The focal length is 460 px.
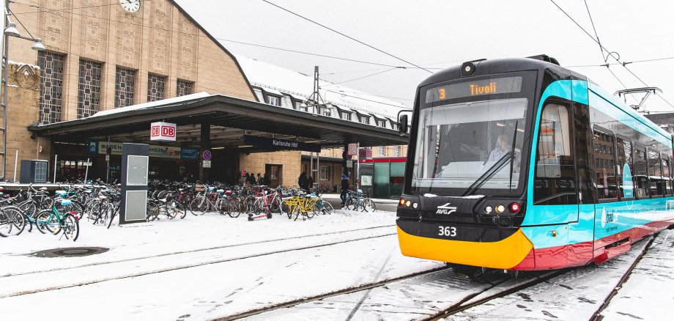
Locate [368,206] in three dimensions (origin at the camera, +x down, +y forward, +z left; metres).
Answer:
(2.12, 21.11, -1.44)

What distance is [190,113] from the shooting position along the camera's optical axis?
15.0m

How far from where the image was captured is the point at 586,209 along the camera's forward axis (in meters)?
6.20

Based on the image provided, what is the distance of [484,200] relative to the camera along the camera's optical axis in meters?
5.49

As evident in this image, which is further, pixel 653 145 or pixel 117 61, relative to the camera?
pixel 117 61

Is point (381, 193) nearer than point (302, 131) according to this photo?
No

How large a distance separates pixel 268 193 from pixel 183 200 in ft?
10.7

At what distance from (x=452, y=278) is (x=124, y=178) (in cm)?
973

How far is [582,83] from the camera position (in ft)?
21.5

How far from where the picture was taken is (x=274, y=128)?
19.3 meters

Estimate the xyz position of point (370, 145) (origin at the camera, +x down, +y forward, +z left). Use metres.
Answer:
(-0.84, 25.34, -1.85)

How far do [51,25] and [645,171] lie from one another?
26.0m

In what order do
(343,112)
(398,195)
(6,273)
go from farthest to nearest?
(343,112) > (398,195) > (6,273)

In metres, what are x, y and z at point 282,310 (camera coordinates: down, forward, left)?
(1.64, 4.98, 0.60)

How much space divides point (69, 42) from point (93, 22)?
1812 mm

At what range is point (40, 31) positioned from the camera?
22891mm

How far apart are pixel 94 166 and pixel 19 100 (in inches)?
219

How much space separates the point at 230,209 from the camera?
15633 millimetres

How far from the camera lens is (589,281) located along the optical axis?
6691 mm

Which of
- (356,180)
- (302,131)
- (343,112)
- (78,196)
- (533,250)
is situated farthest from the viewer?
(343,112)

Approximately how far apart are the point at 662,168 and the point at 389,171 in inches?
848

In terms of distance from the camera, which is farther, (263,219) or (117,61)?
(117,61)

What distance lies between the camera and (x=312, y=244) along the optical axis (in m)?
10.2
